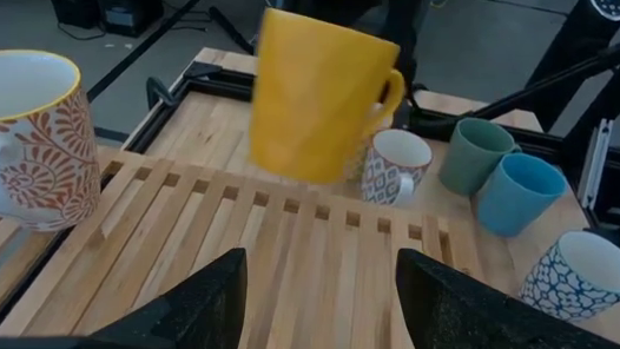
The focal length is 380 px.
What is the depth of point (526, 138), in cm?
74.7
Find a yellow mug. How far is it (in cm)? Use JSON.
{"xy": [315, 93], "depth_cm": 22.1}
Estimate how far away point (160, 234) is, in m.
0.293
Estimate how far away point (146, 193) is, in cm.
32.0
